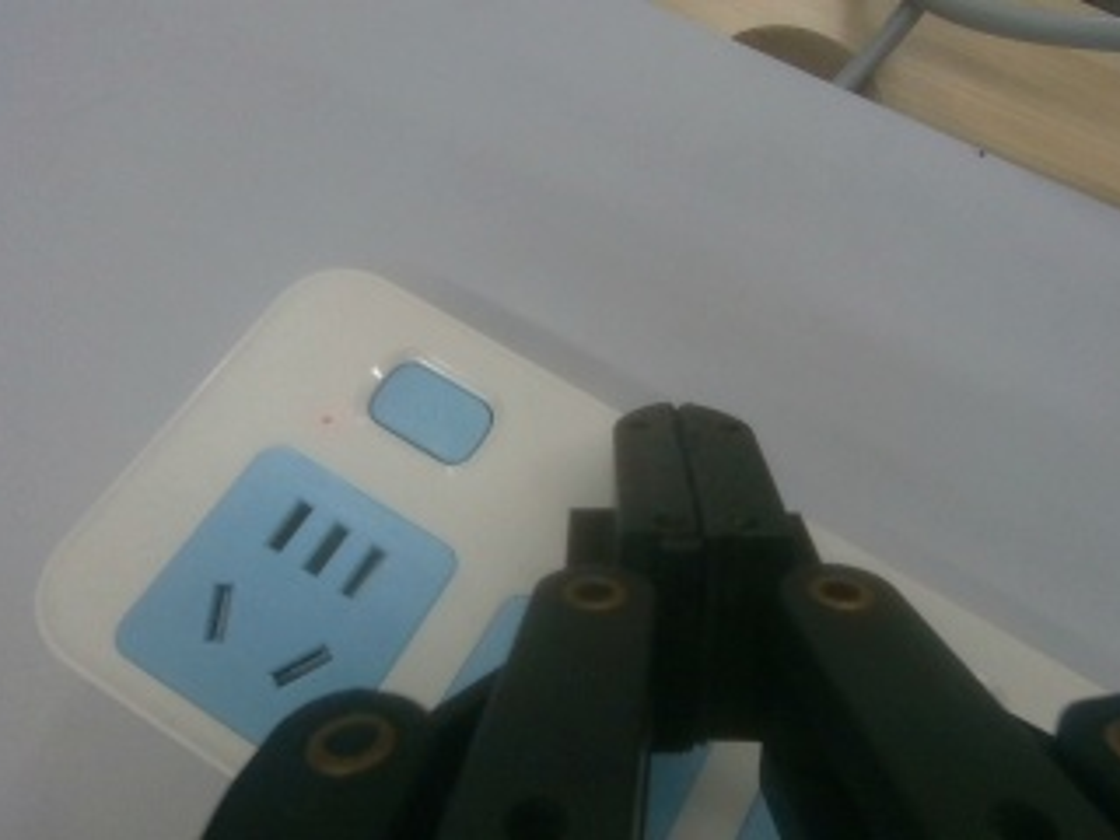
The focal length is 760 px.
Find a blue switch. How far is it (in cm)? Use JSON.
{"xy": [425, 411], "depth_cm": 11.6}
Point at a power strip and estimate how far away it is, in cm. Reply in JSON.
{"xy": [313, 551], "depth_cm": 10.7}
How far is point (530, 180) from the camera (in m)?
0.171
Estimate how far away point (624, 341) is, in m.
0.159
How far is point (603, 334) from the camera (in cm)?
15.9
